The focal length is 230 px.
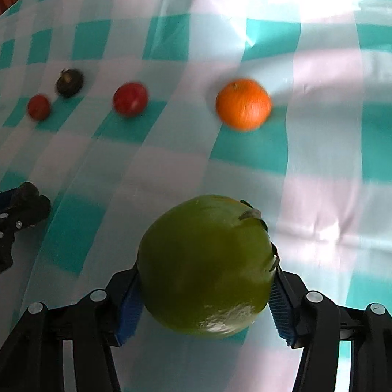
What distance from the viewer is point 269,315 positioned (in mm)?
111

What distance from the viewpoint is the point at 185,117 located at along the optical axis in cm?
18.3

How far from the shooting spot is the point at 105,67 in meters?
0.227

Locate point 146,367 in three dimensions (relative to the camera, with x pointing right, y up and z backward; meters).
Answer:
(-0.031, -0.102, -0.105)

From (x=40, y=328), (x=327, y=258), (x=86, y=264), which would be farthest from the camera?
(x=86, y=264)

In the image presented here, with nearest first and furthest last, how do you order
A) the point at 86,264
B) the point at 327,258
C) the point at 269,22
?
the point at 327,258 < the point at 86,264 < the point at 269,22

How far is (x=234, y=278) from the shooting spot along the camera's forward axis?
0.071 metres

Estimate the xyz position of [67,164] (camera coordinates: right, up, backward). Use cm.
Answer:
(-11.7, 2.8, -18.1)

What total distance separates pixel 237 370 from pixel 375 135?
15.5 centimetres

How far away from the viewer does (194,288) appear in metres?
0.071

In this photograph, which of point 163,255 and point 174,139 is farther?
point 174,139

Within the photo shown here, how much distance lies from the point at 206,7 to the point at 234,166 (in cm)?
17.0

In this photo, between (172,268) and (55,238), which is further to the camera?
(55,238)

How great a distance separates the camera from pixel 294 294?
76 millimetres

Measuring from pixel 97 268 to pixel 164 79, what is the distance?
18.5 cm

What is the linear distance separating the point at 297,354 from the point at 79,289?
0.145 metres

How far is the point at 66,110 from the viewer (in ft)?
0.720

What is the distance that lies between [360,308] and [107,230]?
0.174 meters

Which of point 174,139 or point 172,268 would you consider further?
point 174,139

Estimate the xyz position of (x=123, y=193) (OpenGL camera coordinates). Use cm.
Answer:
(-5.3, 0.2, -15.9)

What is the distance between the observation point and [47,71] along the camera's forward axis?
242mm

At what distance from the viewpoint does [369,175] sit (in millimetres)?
96

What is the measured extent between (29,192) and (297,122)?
7.44 inches
